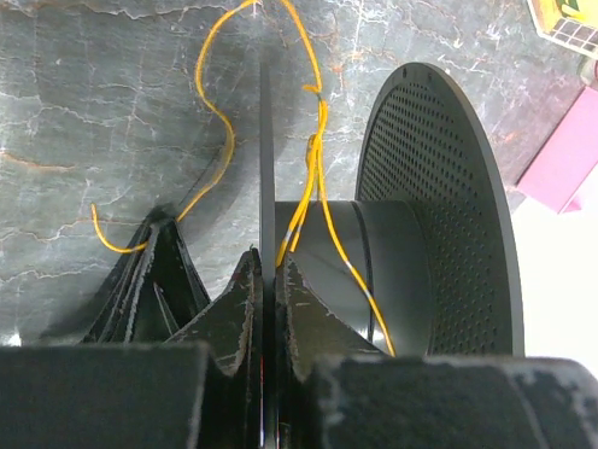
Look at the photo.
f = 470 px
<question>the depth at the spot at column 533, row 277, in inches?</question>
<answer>32.4 inches or so.</answer>
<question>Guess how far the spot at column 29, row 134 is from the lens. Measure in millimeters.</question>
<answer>The spot at column 29, row 134 sits about 192 millimeters away.</answer>
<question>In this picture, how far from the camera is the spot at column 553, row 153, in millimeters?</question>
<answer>Around 672 millimeters.</answer>
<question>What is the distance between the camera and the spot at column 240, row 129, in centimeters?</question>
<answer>It's about 27.2 centimeters away.</answer>
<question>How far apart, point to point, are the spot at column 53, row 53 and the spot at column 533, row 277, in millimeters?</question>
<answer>approx 828 millimeters</answer>
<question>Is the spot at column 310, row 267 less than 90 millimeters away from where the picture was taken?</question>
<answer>No.</answer>
